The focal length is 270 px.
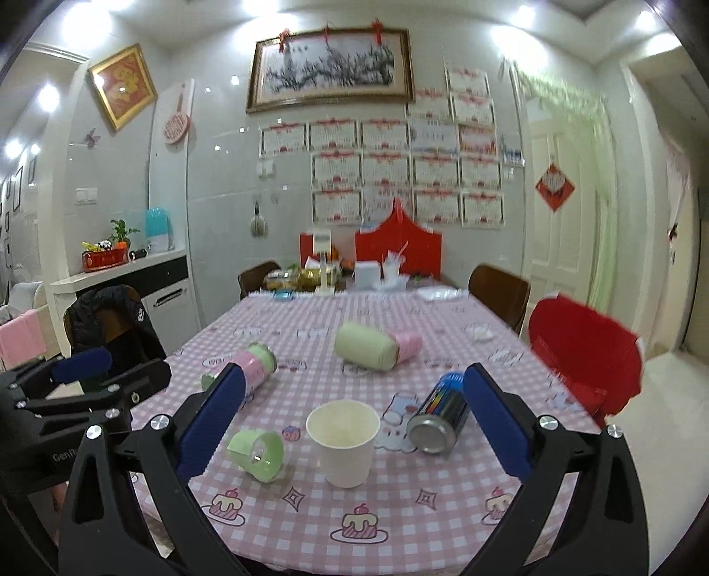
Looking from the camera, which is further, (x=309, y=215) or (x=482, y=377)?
(x=309, y=215)

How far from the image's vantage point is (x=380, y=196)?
140.6 centimetres

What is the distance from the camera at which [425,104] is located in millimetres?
1249

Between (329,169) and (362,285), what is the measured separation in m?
0.710

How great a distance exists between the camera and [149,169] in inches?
53.70

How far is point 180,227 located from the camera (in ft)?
4.825

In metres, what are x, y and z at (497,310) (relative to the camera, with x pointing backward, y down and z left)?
(-0.906, 0.076, -0.534)

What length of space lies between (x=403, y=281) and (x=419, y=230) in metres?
0.351

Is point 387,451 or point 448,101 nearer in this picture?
point 387,451

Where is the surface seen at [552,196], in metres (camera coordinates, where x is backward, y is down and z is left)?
(-1.797, -0.804, -1.723)

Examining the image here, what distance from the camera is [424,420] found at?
28.4 centimetres

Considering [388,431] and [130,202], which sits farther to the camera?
[130,202]

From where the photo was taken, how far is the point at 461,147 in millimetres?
1301

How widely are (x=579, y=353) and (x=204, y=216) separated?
1.889m

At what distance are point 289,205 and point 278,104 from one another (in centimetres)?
62.8

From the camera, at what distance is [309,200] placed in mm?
1429

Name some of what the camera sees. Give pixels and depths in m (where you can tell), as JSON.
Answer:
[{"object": "pink checked tablecloth", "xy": [399, 496], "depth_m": 0.233}, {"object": "white paper cup", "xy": [344, 441]}, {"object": "small green cup", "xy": [257, 449]}, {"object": "dark can", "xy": [438, 418], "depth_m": 0.275}, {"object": "pink-green tumbler", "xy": [255, 365], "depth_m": 0.419}]

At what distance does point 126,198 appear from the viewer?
1.212 meters
